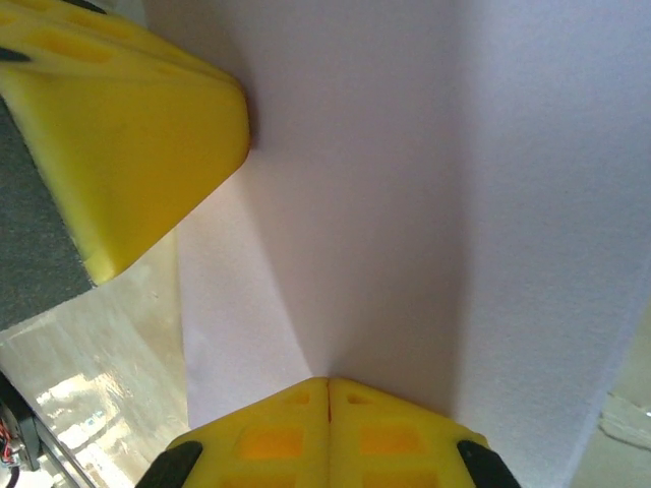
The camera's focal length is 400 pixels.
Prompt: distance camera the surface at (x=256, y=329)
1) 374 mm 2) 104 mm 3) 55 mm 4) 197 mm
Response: 2)

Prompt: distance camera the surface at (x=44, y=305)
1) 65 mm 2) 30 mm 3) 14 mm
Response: 1)

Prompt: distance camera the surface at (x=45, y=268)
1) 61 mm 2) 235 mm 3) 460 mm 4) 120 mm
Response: 1)

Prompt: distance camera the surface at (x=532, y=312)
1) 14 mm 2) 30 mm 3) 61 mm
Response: 3)

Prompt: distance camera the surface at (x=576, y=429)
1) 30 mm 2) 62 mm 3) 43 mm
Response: 2)

